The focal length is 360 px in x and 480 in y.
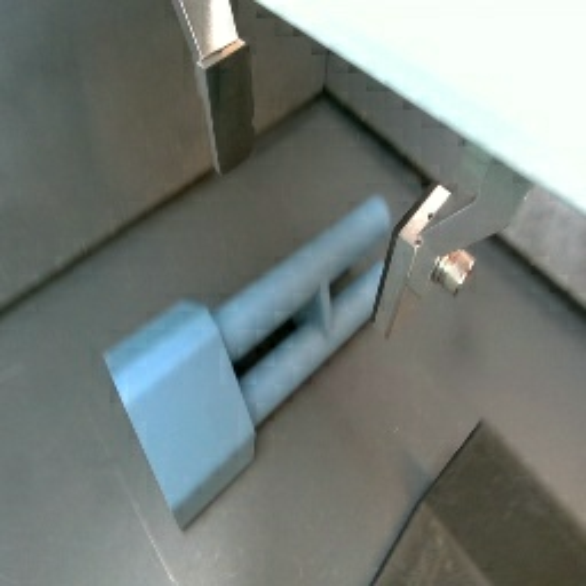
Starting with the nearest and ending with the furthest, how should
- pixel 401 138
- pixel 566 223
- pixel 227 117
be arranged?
pixel 227 117 → pixel 566 223 → pixel 401 138

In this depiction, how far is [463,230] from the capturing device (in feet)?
0.325

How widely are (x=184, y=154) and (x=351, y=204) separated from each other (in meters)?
0.121

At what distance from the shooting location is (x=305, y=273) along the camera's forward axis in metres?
0.171

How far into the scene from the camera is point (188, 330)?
0.464 feet

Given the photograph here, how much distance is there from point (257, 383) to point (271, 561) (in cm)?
6.0

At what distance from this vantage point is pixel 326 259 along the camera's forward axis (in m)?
0.177

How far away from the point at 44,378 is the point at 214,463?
0.112 m

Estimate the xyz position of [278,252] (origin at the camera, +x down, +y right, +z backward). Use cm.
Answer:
(-2.0, -0.5, -23.7)

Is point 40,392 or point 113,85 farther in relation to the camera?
point 113,85

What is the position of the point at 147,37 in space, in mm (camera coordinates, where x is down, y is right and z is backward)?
(-122, -88, -225)

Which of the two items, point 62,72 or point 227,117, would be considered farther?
point 62,72

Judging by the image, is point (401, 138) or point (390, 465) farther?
point (401, 138)

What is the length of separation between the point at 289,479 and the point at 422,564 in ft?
0.215

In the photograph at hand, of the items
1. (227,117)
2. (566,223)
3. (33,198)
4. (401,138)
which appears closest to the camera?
(227,117)

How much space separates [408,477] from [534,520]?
53 millimetres

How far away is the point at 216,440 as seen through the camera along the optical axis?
14.5cm

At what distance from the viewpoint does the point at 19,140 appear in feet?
0.640

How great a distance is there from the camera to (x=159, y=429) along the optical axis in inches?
5.22

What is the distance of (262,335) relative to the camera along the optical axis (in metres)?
0.162

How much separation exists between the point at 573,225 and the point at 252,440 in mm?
225

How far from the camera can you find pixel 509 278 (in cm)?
24.2

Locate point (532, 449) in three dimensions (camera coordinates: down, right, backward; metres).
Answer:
(0.064, 0.133, -0.191)
